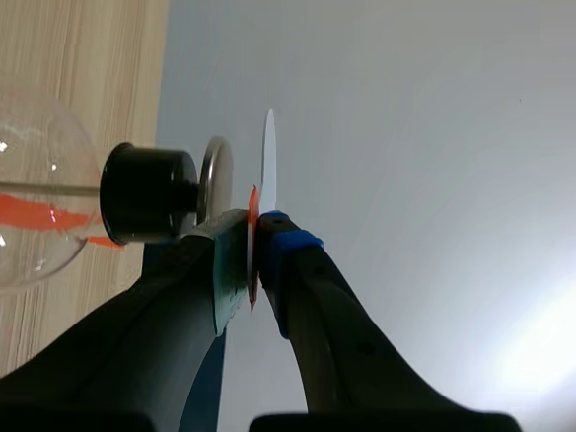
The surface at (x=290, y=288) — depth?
I'd estimate 9.7 cm.

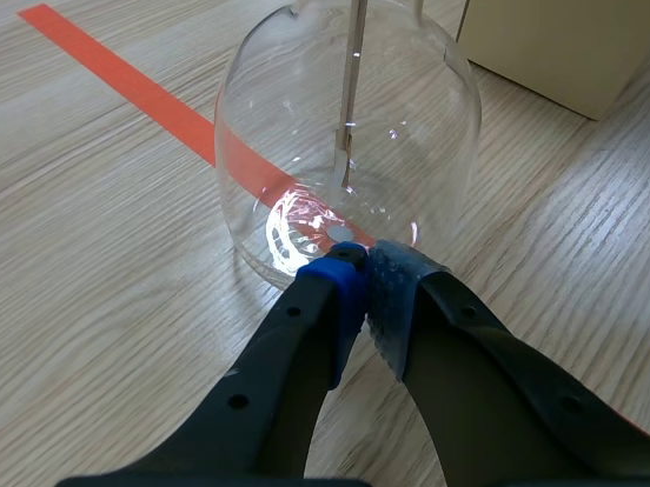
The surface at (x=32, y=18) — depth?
I'd estimate 30.4 cm.

